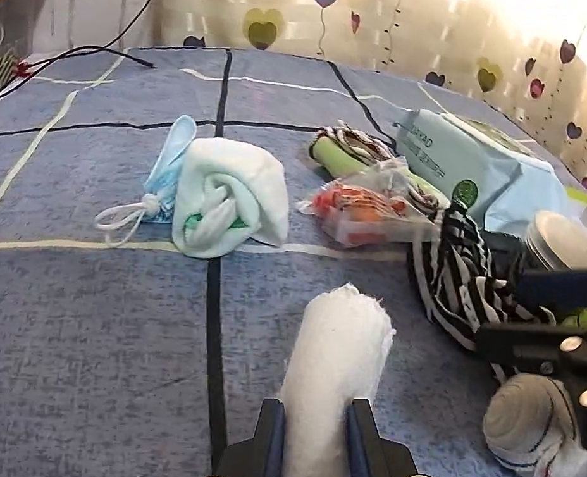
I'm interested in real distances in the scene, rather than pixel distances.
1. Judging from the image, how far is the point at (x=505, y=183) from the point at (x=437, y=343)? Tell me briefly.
~133mm
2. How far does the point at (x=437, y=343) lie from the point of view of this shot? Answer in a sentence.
The point at (x=437, y=343) sits about 188mm away.
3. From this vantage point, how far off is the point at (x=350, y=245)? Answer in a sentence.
It's roughly 221mm from the lens.
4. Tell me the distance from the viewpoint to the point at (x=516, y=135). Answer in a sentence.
It's roughly 556mm from the lens.
